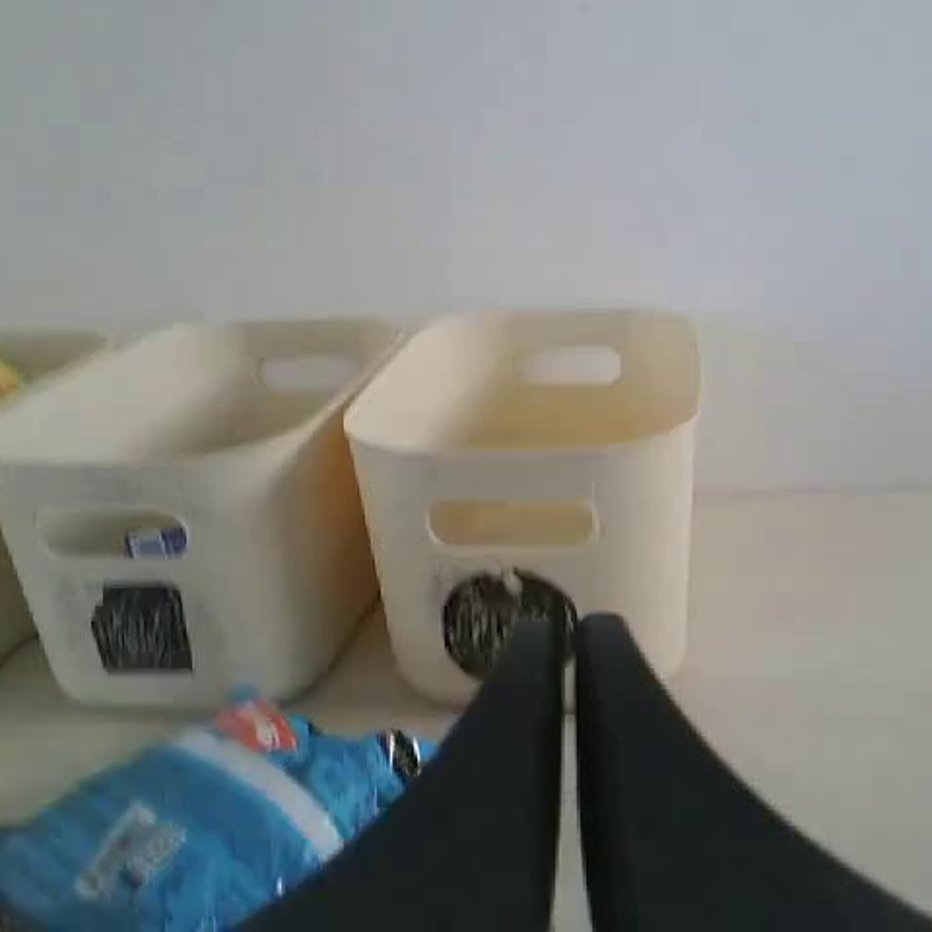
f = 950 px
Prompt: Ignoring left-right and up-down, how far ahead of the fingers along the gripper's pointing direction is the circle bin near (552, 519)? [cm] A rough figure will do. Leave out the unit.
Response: 35

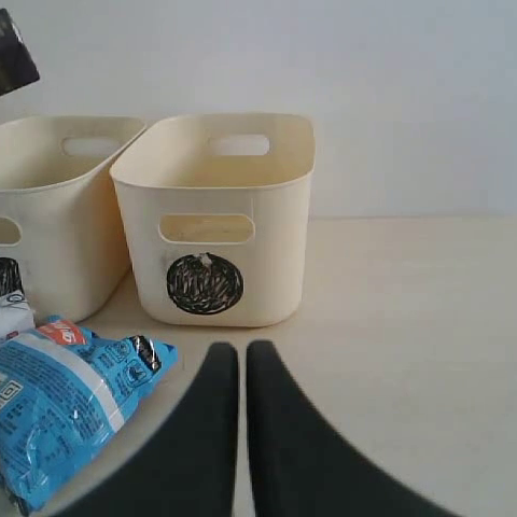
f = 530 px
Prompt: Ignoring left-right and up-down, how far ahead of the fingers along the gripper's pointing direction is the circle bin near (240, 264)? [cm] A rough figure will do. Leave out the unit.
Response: 31

